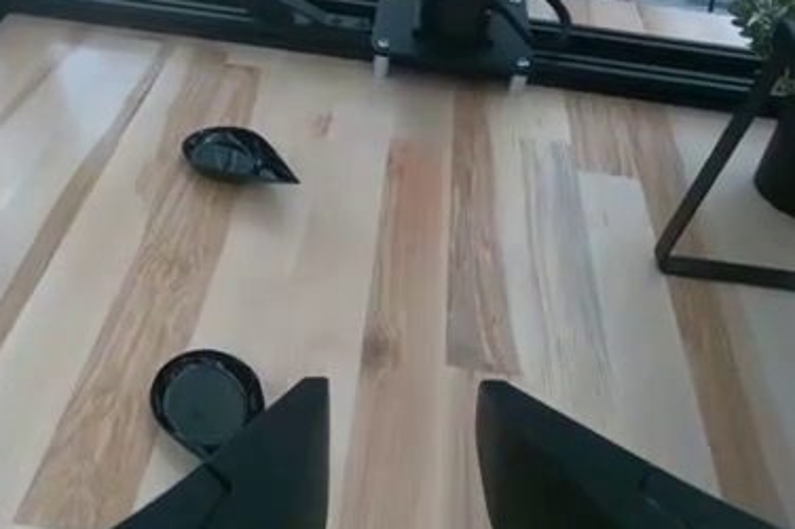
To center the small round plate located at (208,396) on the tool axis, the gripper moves 72 mm to the left and 103 mm down.
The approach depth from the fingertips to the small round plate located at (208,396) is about 186 mm.
